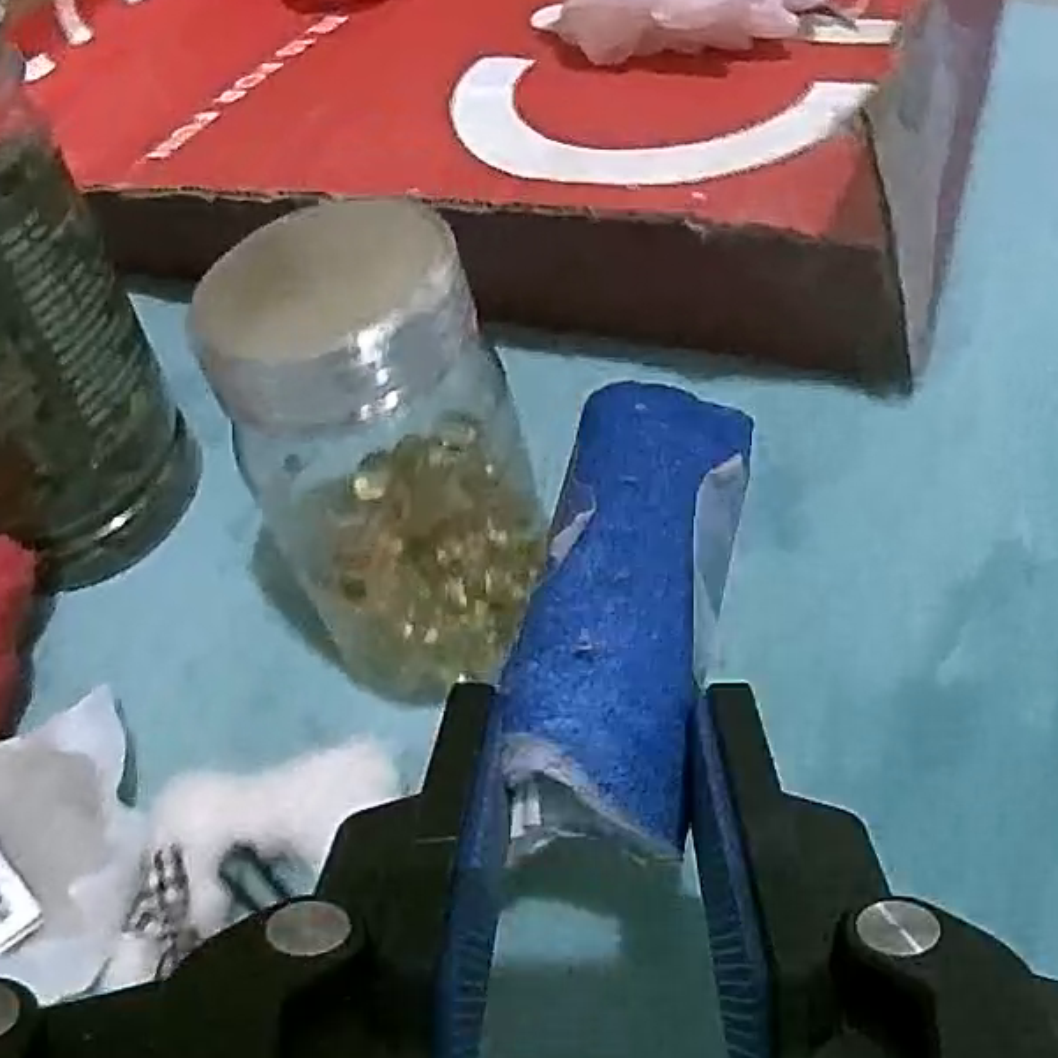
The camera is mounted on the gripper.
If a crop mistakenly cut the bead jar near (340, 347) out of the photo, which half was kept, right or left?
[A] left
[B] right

B

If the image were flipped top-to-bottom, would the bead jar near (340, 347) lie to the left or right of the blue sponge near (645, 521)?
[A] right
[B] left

B

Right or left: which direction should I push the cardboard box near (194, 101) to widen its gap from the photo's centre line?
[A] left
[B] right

A

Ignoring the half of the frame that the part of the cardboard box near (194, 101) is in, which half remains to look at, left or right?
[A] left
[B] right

B

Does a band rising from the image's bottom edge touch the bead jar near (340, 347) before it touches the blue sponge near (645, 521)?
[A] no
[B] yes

A

